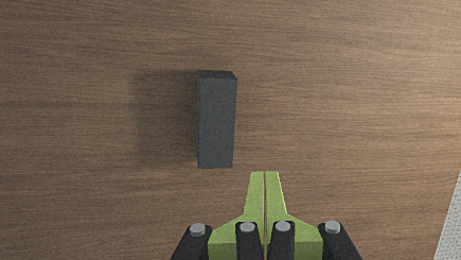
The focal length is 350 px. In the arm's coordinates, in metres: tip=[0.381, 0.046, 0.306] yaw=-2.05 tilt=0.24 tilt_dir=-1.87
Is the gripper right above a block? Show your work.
Block: pixel (215, 118)
Going straight down, the gripper lands at: (205, 69)
Offset right in the picture ≈ 0.003 m
Offset up in the picture ≈ -0.046 m
Picture right, in the arm's axes = (cos(yaw), sin(yaw)) = (cos(-2.05), sin(-2.05)) = (-0.461, -0.887)
Picture up, in the arm's axes = (-sin(yaw), cos(yaw)) = (0.887, -0.461)
Move = offset right × picture right + offset up × picture up = 0.003 × (-0.461, -0.887) + (-0.046) × (0.887, -0.461) = (-0.042, 0.019) m
Goal = tip + move = (0.381, 0.046) + (-0.042, 0.019) = (0.339, 0.065) m
Length of the move = √((-0.042)² + 0.019²) = 0.046 m
Lined up (within 0.02 m)? 0.046 ≥ 0.02, so no
